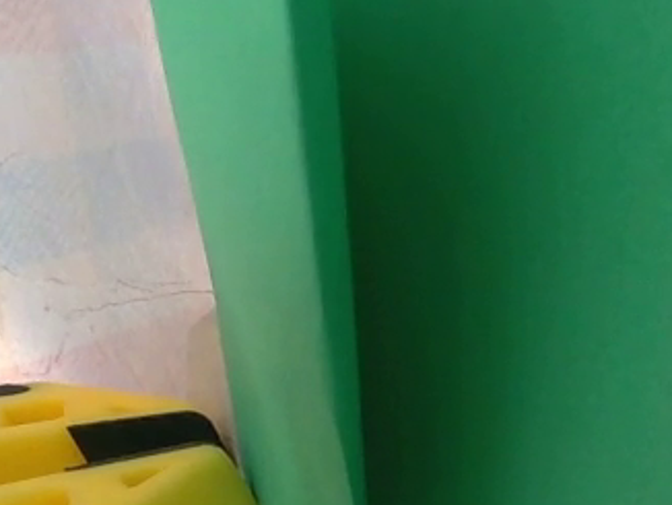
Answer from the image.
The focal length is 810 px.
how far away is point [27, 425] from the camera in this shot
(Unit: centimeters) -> ~12.3 cm
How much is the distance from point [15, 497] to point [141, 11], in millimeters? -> ~68 mm
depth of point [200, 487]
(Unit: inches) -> ~4.2 in
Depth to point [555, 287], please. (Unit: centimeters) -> ~5.5 cm
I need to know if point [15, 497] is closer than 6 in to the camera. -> yes
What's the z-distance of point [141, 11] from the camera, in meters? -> ~0.118 m
